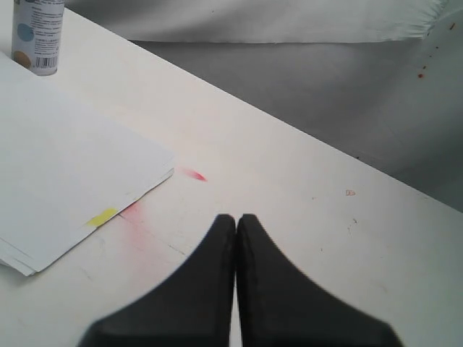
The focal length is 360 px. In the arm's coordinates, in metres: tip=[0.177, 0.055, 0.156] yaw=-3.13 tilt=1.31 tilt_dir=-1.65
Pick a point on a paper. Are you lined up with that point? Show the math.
Paper: at (74, 168)
Where the gripper would land if lowered vertically: below the picture
Error right in the picture ≈ -0.109 m
Error up in the picture ≈ 0.222 m
Picture right, in the arm's axes = (cos(yaw), sin(yaw)) = (cos(-3.13), sin(-3.13)) = (-1.000, -0.012)
Picture up, in the arm's axes = (-sin(yaw), cos(yaw)) = (0.012, -1.000)
Move = error right * picture right + error up * picture up = -0.109 * (-1.000, -0.012) + 0.222 * (0.012, -1.000) = (0.112, -0.221) m
Target = tip + move = (0.177, 0.055) + (0.112, -0.221) = (0.289, -0.166) m
Distance to move = sqrt(0.112^2 + (-0.221)^2) = 0.248 m
Lined up (within 0.02 m)? 0.248 >= 0.02, so no
